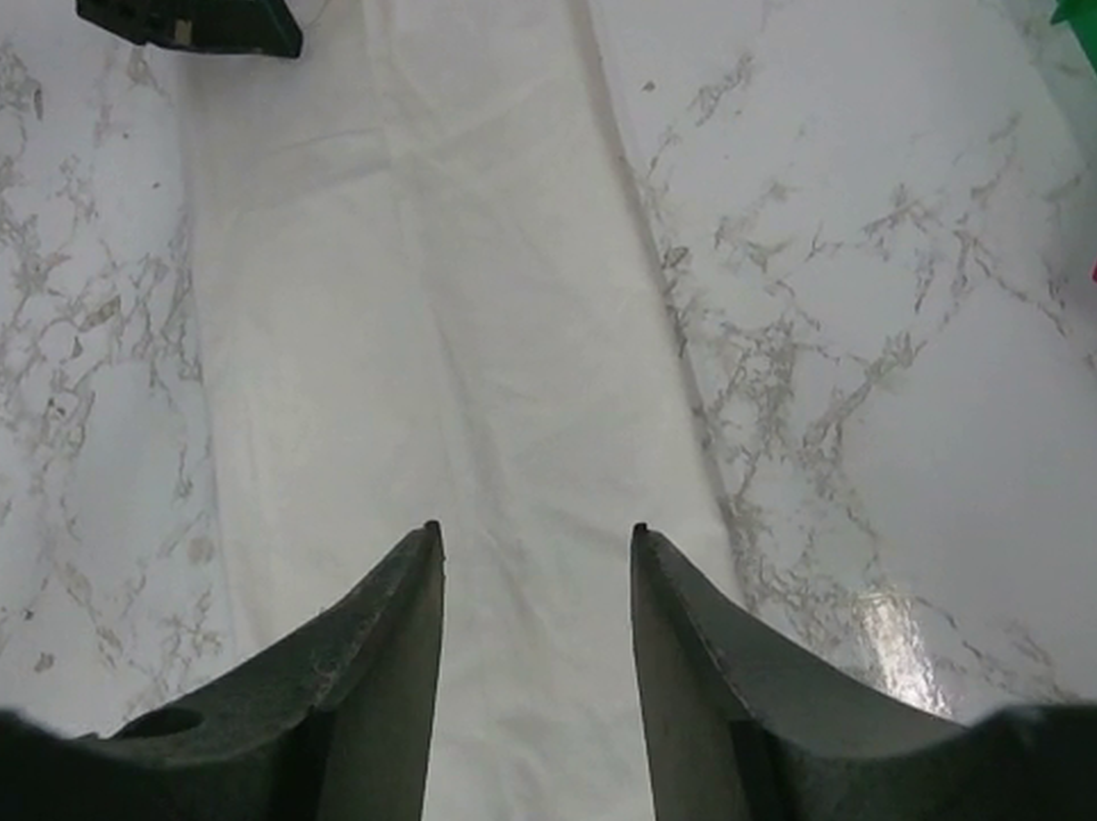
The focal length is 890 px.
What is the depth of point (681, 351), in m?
0.365
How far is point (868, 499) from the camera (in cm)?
33.7
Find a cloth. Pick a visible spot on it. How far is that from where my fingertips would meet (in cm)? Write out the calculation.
Where the fingertips would meet: pixel (534, 556), depth ≈ 14.9 cm
Cloth: pixel (438, 333), depth ≈ 38.8 cm
Forward = object depth - fingertip depth = 38.8 - 14.9 = 23.9 cm
Right of the fingertips ≈ -4.5 cm
Down from the fingertips ≈ -6.4 cm
Straight-line distance = sqrt(forward^2 + right^2 + down^2) = sqrt(23.9^2 + (-4.5)^2 + (-6.4)^2) = 25.1 cm
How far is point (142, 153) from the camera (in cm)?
45.1
